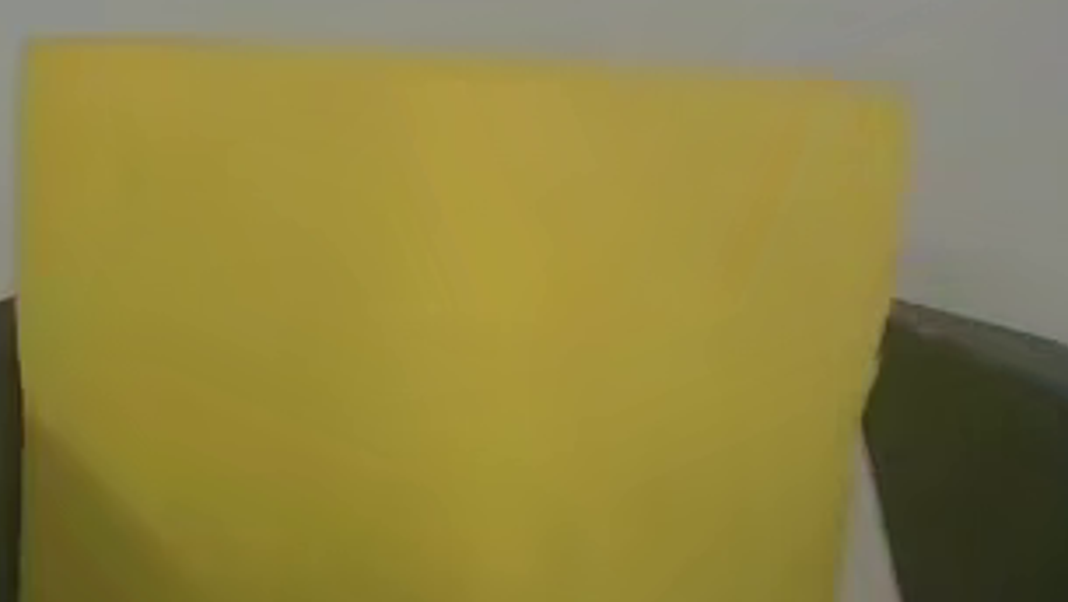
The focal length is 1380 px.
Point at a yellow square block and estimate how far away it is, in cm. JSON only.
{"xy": [442, 379], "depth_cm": 8.5}
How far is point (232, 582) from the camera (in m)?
0.084
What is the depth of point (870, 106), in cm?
8.6
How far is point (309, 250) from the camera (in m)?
0.084
